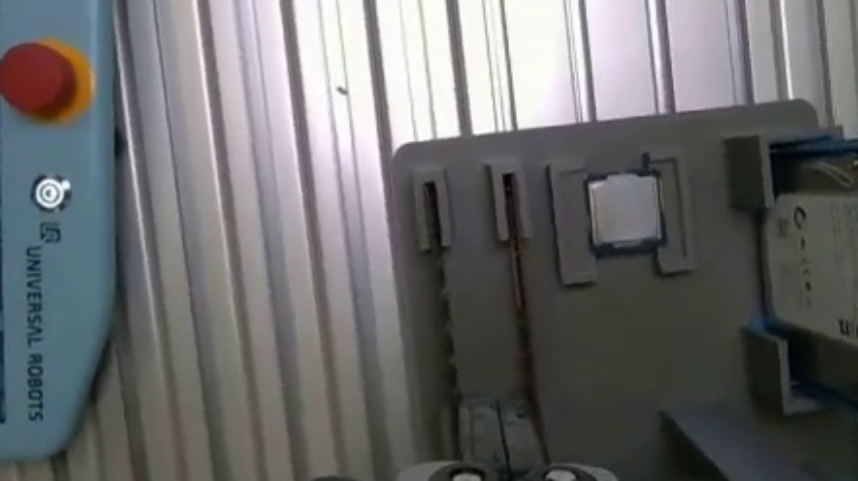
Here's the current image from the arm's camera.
<question>If the square processor chip near [627, 210] must end up exactly halfway across the photo, which way does it travel, left or right?</question>
<answer>left</answer>
<question>Suppose a robot drags the grey holder near [653, 342] a little to the right. Relative to the image, is that away from the centre or toward the centre?</question>
<answer>away from the centre</answer>
<question>If the robot shifts sideways to the camera's right, does it go away from or toward the square processor chip near [627, 210]?</question>
<answer>toward</answer>
